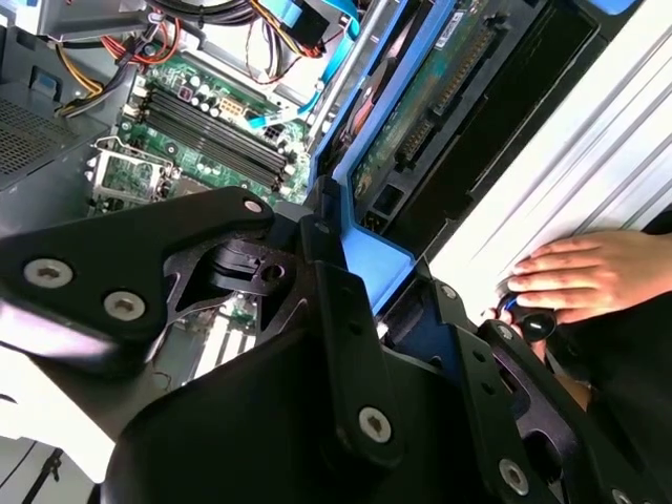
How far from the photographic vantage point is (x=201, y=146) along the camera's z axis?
38.1cm

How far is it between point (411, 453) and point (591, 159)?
1.412ft

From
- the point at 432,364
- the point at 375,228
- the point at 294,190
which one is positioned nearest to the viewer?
the point at 432,364

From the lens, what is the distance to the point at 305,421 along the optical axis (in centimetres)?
6.8

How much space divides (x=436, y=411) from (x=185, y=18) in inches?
12.39

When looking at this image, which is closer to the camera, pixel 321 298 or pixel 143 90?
pixel 321 298

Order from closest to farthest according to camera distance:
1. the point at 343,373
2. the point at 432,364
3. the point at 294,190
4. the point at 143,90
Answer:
the point at 343,373 → the point at 432,364 → the point at 143,90 → the point at 294,190

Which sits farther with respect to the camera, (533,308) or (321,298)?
(533,308)

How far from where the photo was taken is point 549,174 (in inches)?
16.32

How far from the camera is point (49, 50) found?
1.161 ft

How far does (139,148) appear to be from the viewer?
1.253 ft

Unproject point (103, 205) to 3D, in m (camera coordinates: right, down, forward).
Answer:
(-0.232, -0.045, 0.414)

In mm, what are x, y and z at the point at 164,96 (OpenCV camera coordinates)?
(-148, -134, 359)

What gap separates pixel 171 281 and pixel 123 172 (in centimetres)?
36.3

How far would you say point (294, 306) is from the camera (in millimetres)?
98

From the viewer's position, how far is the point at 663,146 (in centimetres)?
39.7

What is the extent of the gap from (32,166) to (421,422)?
329 mm

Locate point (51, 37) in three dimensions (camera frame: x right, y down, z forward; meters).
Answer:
(-0.152, -0.115, 0.222)

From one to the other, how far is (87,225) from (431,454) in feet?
0.25

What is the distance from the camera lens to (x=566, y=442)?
0.09 m

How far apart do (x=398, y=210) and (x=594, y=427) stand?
8.1 centimetres

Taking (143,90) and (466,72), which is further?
(143,90)

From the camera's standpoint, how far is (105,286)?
6.8cm
